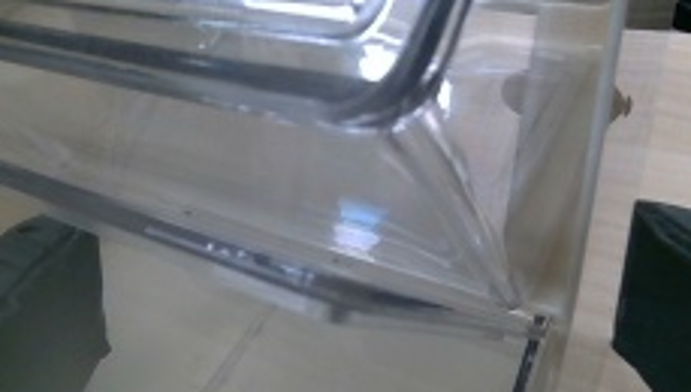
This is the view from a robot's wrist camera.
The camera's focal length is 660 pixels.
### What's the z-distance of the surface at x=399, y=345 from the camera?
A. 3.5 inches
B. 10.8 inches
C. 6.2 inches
B.

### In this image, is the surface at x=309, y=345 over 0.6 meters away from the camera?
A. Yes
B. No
B.

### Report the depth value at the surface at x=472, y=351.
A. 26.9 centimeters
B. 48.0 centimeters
A.

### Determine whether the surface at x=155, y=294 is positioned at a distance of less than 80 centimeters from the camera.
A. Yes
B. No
A.

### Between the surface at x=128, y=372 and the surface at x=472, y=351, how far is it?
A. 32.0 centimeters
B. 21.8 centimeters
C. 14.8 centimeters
C.

